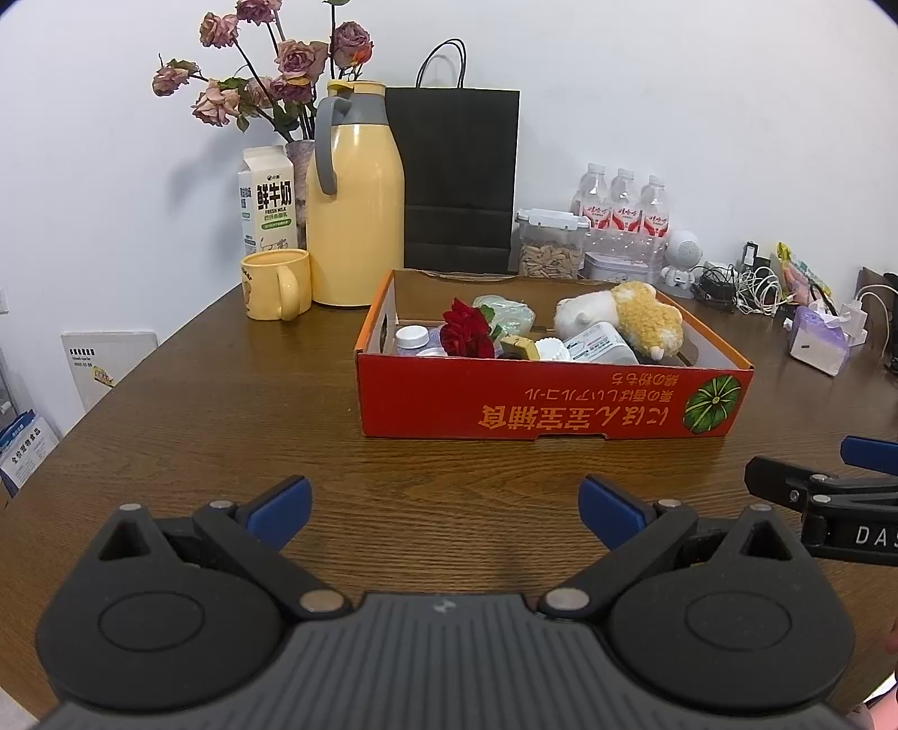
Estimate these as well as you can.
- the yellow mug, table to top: 0.076 meters
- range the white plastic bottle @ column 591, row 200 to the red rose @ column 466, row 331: 0.523 meters
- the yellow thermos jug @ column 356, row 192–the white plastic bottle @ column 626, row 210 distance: 0.489 meters
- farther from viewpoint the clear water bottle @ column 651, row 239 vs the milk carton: the clear water bottle
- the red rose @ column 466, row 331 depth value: 0.308 meters
